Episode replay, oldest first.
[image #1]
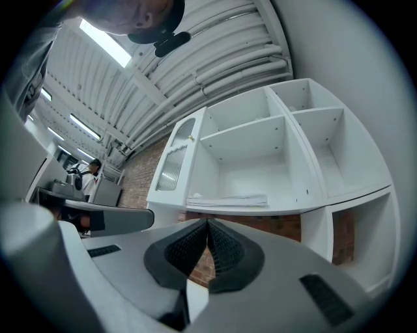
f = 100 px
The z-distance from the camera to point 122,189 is 186.0 cm.
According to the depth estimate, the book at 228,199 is 25.6 cm from the camera.
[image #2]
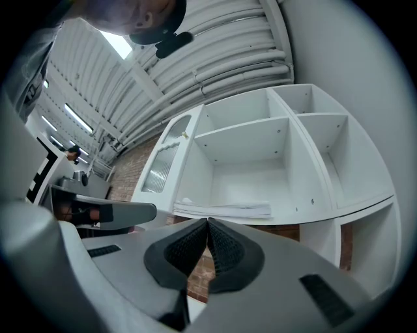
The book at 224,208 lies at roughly 20.6 cm from the camera.
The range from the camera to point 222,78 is 88.0 cm.
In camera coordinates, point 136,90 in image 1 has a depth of 124.4 cm.
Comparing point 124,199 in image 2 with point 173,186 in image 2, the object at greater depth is point 124,199 in image 2.
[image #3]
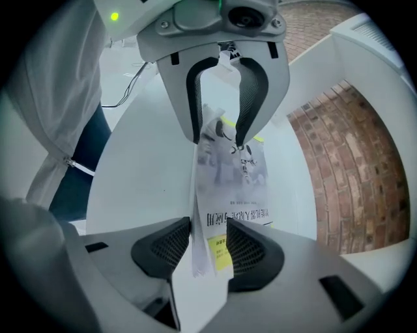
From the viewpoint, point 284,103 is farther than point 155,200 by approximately 26.0 cm.
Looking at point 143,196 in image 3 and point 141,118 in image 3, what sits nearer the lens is point 143,196 in image 3.
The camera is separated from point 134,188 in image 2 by 107.9 cm.
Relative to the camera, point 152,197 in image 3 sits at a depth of 10.7 cm.
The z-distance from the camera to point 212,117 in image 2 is 63.1 cm.
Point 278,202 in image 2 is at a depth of 35.3 cm.
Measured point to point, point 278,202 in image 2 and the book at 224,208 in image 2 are 30.5 cm apart.
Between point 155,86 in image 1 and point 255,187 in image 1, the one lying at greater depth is point 155,86 in image 1.
